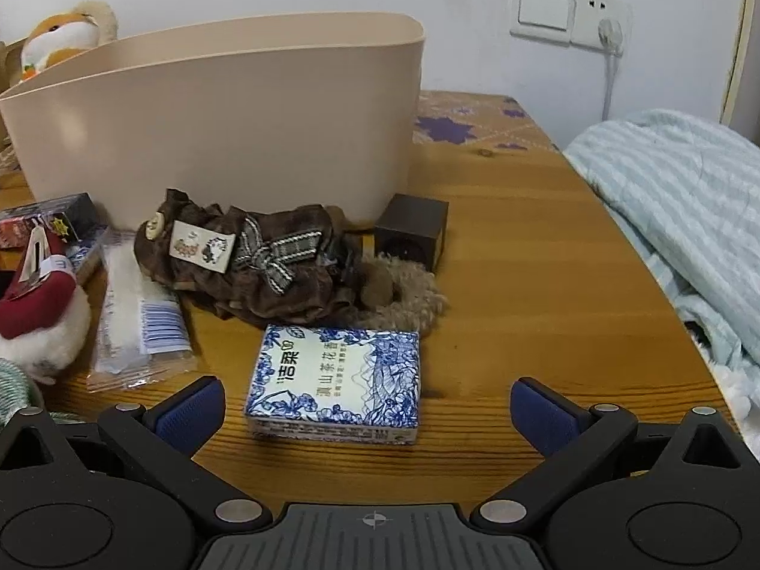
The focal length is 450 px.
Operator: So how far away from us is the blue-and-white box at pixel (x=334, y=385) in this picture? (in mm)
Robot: Around 163 mm
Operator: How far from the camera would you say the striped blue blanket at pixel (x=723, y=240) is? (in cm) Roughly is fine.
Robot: Around 29 cm
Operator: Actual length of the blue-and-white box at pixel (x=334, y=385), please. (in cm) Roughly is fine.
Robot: Around 6 cm
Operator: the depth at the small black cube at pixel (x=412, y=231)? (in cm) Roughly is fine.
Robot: Around 23 cm
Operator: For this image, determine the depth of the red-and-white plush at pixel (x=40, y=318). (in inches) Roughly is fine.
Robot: Around 6 in
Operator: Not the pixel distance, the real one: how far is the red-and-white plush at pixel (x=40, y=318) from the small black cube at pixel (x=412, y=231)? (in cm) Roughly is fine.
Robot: Around 19 cm
